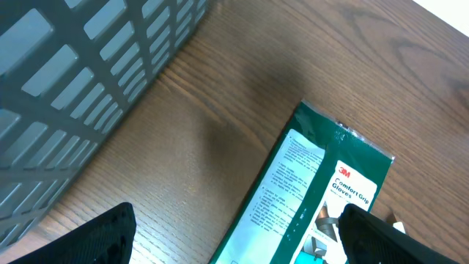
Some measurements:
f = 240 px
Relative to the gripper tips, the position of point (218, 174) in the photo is higher.
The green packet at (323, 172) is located 21 centimetres from the end effector's fingertips.
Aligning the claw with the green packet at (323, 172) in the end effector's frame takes 10 centimetres to the right and 9 centimetres down.
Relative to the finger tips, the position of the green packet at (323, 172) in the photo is higher.
